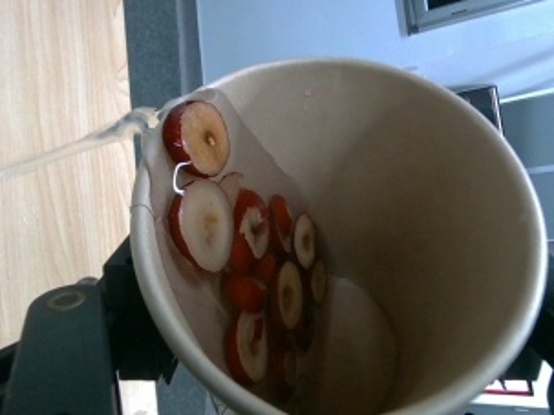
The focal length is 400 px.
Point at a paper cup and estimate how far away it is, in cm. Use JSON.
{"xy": [351, 242], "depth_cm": 13.7}
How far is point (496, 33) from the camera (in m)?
1.242
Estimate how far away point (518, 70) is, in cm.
147.1
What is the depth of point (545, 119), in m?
1.707
